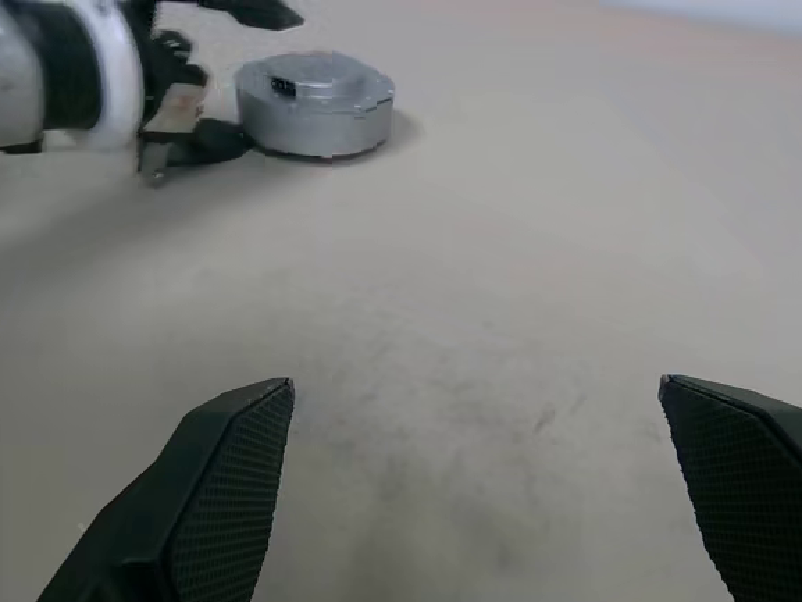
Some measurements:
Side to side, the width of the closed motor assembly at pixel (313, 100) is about 9 centimetres.
